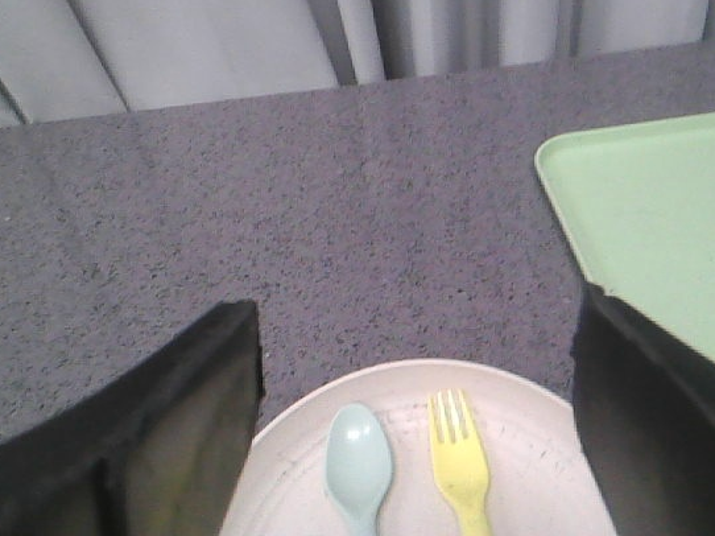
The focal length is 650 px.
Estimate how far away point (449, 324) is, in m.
0.382
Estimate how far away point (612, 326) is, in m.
0.100
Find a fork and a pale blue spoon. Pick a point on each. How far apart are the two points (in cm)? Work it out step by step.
Fork: at (461, 470), depth ≈ 30.7 cm
Pale blue spoon: at (358, 460), depth ≈ 31.2 cm
Difference in the image plane ≈ 4.9 cm
Depth difference = 31.2 - 30.7 = 0.5 cm
Total distance = √(difference in the image plane² + depth difference²) = √(4.9² + 0.5²) = 4.9 cm
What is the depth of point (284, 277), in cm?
42.1
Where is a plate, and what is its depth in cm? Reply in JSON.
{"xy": [542, 489], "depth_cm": 30.3}
